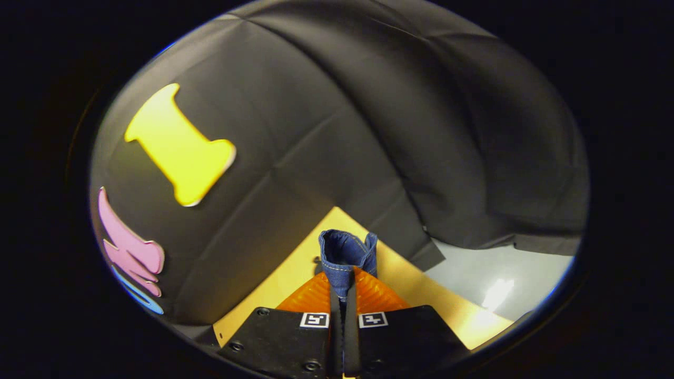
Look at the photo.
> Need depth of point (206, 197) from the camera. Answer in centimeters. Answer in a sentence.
Point (206, 197) lies at roughly 27.3 cm from the camera.
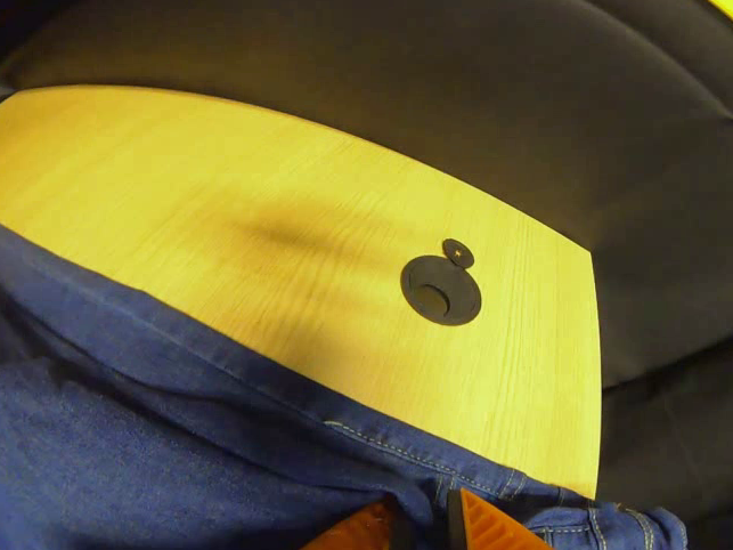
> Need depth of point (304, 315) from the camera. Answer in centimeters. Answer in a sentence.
Point (304, 315) lies at roughly 19.1 cm from the camera.
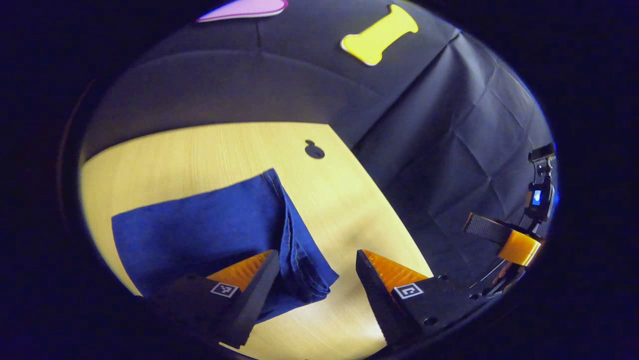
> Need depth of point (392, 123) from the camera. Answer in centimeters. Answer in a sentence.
Point (392, 123) lies at roughly 50.8 cm from the camera.
